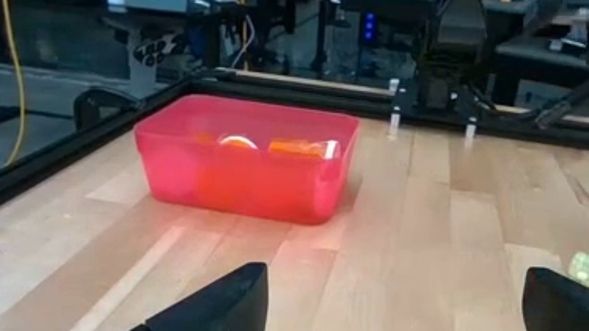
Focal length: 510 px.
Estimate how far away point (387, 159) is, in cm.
59.7
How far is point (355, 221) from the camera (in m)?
0.459
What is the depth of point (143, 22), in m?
1.862
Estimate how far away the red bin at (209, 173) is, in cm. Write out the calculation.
Actual span ≈ 17.8 cm
Edge pixels: (137, 141), (346, 172)
Apparent span = sqrt((346 - 137)^2 + (172 - 141)^2) = 211 px
Depth = focal length * actual span / apparent span = 510 * 17.8 / 211 = 43.0 cm
